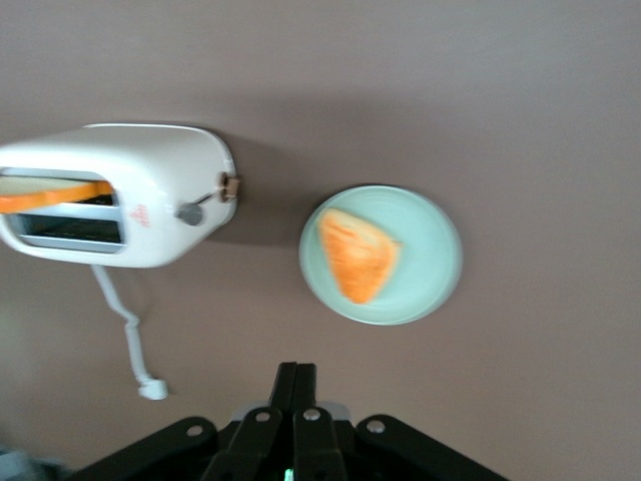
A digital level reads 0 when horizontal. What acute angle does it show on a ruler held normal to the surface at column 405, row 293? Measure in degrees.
About 85°
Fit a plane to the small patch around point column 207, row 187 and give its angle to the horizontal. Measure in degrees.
About 90°
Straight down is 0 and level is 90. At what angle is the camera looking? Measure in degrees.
About 26°
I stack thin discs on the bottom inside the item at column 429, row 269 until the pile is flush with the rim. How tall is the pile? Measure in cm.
About 1.0 cm
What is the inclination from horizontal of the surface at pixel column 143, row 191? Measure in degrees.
About 7°
